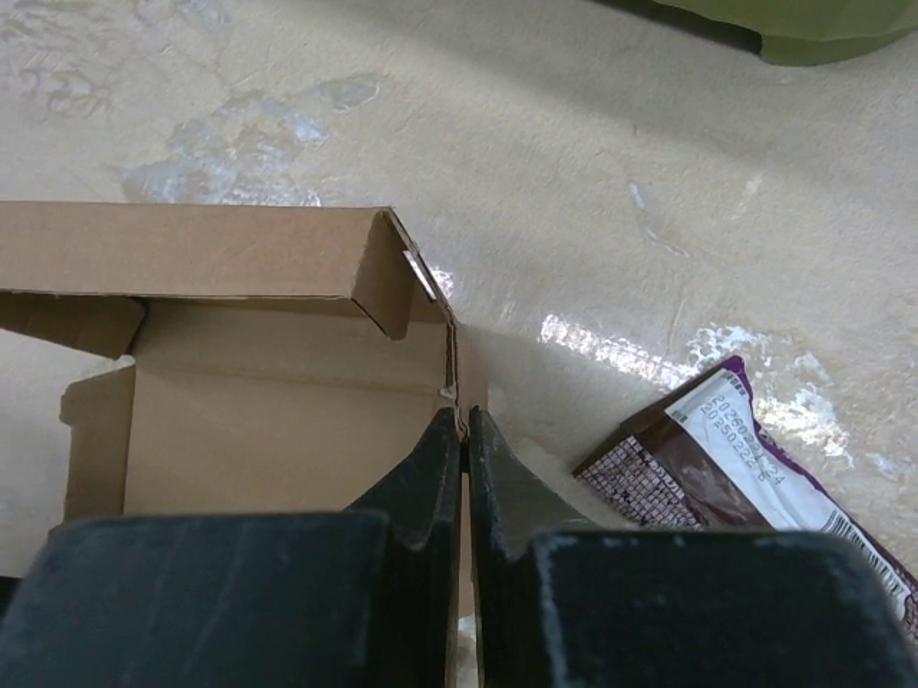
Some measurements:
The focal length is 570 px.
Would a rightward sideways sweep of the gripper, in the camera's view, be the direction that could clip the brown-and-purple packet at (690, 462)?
Yes.
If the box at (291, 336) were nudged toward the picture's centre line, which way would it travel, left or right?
Right.
